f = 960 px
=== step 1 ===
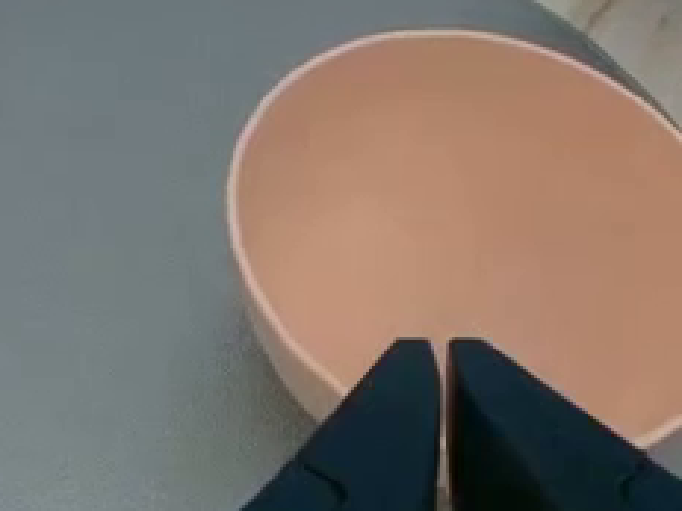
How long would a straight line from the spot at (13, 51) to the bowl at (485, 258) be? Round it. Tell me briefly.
About 0.20 metres, straight-line.
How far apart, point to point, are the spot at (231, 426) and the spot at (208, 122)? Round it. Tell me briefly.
approx 0.13 metres
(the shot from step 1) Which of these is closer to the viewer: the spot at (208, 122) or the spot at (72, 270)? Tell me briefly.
Closer: the spot at (72, 270)
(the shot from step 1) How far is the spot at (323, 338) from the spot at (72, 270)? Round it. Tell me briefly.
My estimate is 0.09 metres.
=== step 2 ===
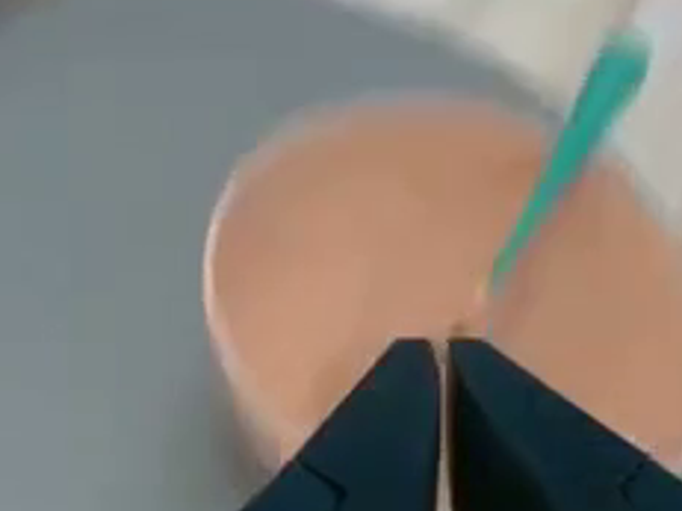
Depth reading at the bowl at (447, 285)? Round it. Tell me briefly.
0.33 metres, roughly.
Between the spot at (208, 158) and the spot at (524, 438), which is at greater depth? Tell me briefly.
My answer is the spot at (208, 158).
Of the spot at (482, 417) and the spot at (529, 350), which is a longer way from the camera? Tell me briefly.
It's the spot at (529, 350).
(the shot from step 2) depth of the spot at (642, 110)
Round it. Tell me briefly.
Somewhere near 0.46 metres.
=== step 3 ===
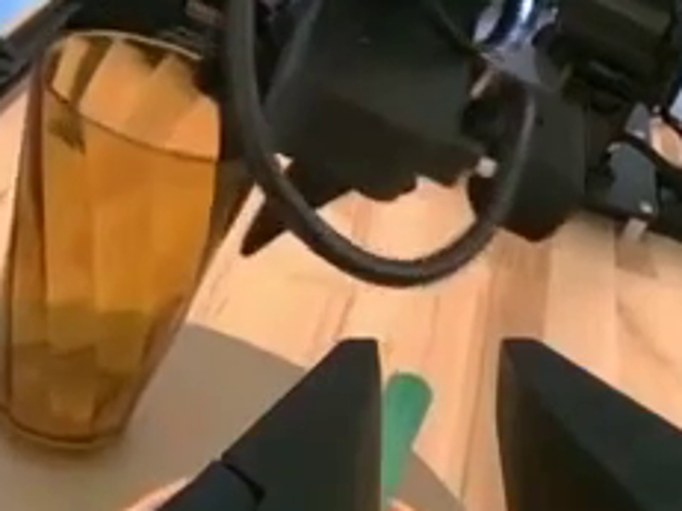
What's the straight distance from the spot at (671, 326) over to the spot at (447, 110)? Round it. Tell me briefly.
Looks like 0.37 metres.
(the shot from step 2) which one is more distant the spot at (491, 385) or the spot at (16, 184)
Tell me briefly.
The spot at (16, 184) is the farther one.
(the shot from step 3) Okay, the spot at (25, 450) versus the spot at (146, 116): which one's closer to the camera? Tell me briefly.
It looks like the spot at (146, 116) is nearer.
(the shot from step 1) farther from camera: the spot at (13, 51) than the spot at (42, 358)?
yes
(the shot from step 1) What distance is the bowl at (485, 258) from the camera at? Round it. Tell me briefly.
0.33 metres from the camera.
